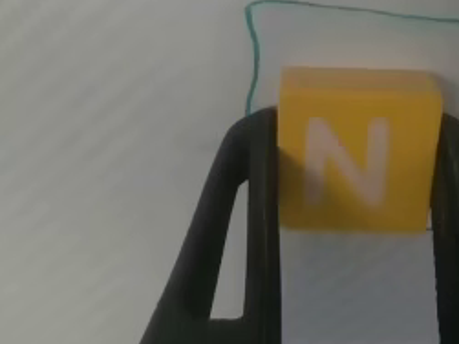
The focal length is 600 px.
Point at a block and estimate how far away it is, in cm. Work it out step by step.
Location: (359, 116)
Opposite edges: (356, 229), (361, 70)
Size in the image = sqrt((361 - 356)^2 + (229 - 70)^2) = 159 px
Real size ≈ 3.1 cm
Distance = focal length * real size / size in the image = 600 * 3.1 / 159 = 11.7 cm
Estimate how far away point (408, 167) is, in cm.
11.1
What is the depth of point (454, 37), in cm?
11.8
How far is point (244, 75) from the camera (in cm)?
12.0
